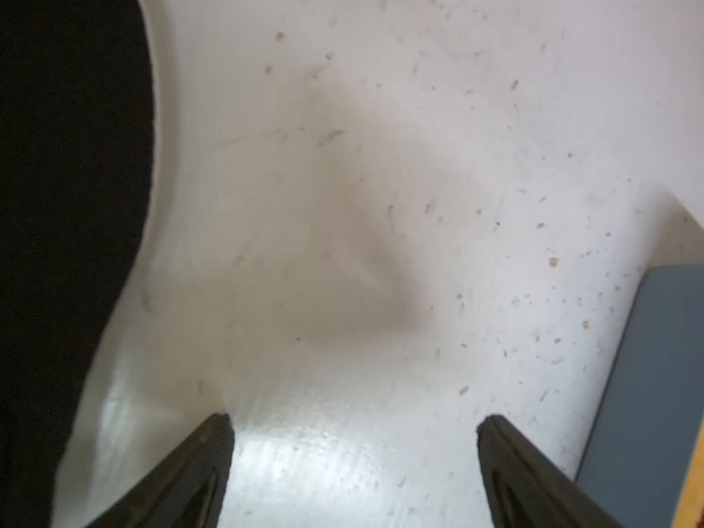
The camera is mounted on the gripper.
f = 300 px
[INFO] point <458, 209> camera range: 4.9 in.
[INFO] point <175, 433> depth from viewpoint: 3.7 in.
[INFO] distance from camera to point <107, 32>: 3.1 in.
[INFO] point <312, 190> → point <243, 250> length: 1.2 in.
[INFO] point <318, 177> to point <175, 433> straight line: 3.5 in.
